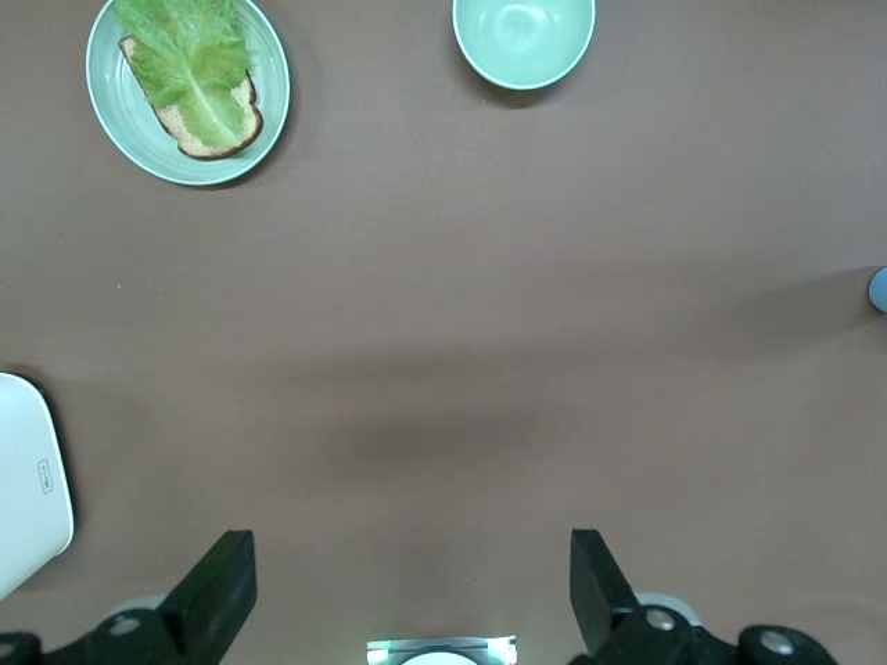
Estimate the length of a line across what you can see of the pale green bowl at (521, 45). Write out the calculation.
Real size ≈ 12.3 cm
Edges: (459, 45), (586, 45)
Size in the image = 586 − 459 = 127 px
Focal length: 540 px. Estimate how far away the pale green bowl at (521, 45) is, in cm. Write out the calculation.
Distance = focal length × real size ÷ size in the image = 540 × 12.3 ÷ 127 = 52.3 cm
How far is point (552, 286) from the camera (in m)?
0.608
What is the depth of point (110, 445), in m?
0.635
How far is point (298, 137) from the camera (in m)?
0.568
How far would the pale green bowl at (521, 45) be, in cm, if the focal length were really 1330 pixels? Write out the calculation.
Distance = focal length × real size ÷ size in the image = 1330 × 12.3 ÷ 127 = 128.8 cm
